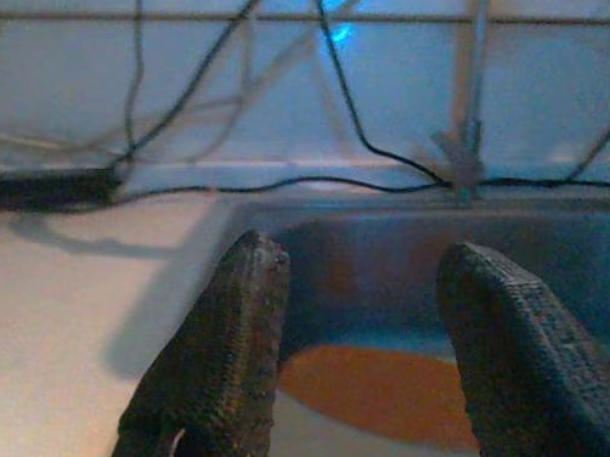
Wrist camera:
How far does the camera sit from the surface at (419, 116)?
A) 91.6 centimetres
B) 232.4 centimetres
C) 145.9 centimetres
D) 57.5 centimetres
D
I'd like the distance from the camera to the surface at (365, 41).
A) 99.0 centimetres
B) 53.3 centimetres
B
Which has the larger depth value, the surface at (23, 331) or the surface at (175, 100)?
A) the surface at (175, 100)
B) the surface at (23, 331)
A
Is the surface at (320, 28) at less than 100 centimetres from the camera?
A) No
B) Yes
B
Looking at this photo, what's the depth of the surface at (551, 191)?
A) 122.4 centimetres
B) 57.8 centimetres
B
Estimate depth: the surface at (272, 215).
A) 29.3 centimetres
B) 92.3 centimetres
C) 52.0 centimetres
D) 163.8 centimetres
C
